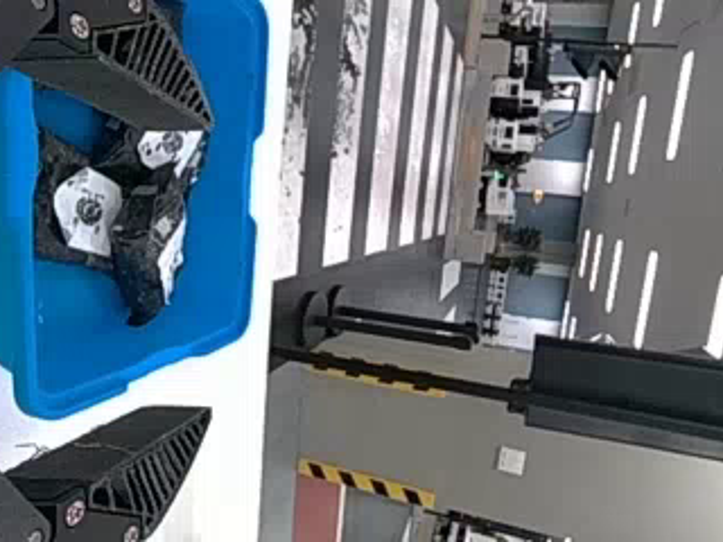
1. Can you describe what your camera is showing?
A sideways view shows two black gripper fingers beside a blue bin of black-and-white packets on a white surface, with a large indoor space with striped floor markings and ceiling lights behind.
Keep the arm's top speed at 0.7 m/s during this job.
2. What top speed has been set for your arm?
My arm's top speed is set to 0.7 m/s.
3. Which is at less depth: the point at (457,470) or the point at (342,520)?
The point at (457,470)
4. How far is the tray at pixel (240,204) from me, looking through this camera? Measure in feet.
1.6 feet
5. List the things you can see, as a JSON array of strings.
["blue bin", "black-and-white packets", "black gripper fingers", "white surface", "striped floor markings", "ceiling lights", "yellow-and-black striped tape", "black stand", "plants"]
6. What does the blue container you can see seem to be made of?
It seems to be made of plastic.
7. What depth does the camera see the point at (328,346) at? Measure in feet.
9.5 feet
